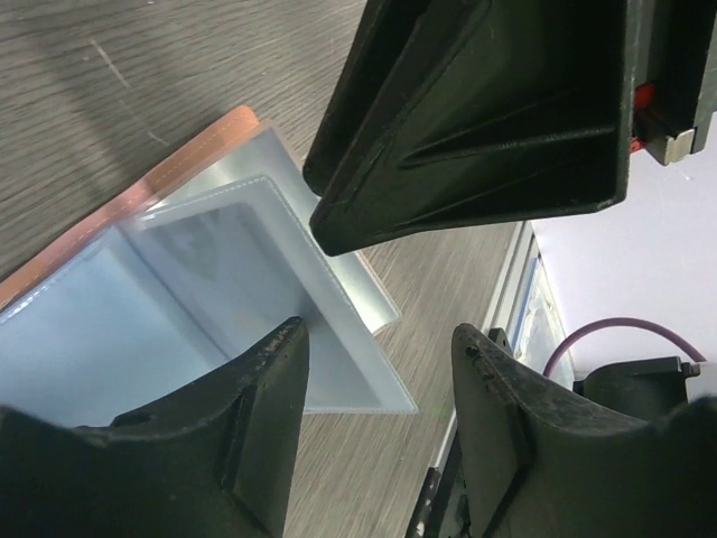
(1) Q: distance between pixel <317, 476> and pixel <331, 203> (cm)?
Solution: 14.4 cm
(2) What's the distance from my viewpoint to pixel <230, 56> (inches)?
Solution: 8.2 in
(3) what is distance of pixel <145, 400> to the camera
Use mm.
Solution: 147 mm
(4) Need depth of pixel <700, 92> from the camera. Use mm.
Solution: 94 mm
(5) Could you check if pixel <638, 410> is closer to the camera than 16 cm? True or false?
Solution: false
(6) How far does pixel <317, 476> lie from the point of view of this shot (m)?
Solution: 0.218 m
